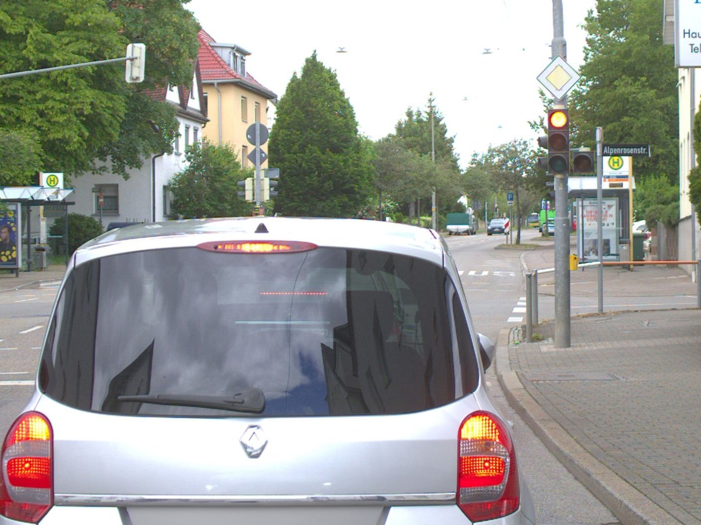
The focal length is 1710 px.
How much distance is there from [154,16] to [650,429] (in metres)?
57.7

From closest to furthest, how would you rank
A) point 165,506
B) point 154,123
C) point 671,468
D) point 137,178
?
point 165,506 < point 671,468 < point 154,123 < point 137,178

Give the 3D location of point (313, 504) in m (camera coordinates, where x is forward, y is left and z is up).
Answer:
(4.75, 0.10, -0.67)

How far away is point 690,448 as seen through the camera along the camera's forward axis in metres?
11.4

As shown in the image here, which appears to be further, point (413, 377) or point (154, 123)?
point (154, 123)

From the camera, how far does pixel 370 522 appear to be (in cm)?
473

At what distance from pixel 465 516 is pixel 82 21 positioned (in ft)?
198

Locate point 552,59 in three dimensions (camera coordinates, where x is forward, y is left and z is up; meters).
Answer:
(21.26, -2.51, 2.51)

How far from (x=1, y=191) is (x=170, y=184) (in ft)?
94.1

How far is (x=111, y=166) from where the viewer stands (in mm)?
72724

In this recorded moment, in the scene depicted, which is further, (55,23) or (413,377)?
(55,23)

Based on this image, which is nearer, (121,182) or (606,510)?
(606,510)

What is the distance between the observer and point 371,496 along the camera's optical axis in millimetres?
4731

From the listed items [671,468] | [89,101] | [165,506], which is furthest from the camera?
[89,101]

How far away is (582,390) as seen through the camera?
50.9 feet

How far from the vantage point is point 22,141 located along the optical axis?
51.1 m

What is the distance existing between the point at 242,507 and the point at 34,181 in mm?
58349

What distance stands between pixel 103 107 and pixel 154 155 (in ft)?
23.8

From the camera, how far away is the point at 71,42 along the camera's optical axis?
62.6 m

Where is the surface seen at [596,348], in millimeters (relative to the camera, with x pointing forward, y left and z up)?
(21366, -3075, -1069)

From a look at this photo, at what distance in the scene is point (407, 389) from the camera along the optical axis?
4921 millimetres

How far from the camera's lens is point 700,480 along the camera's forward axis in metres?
9.87

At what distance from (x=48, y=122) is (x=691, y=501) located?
54570mm
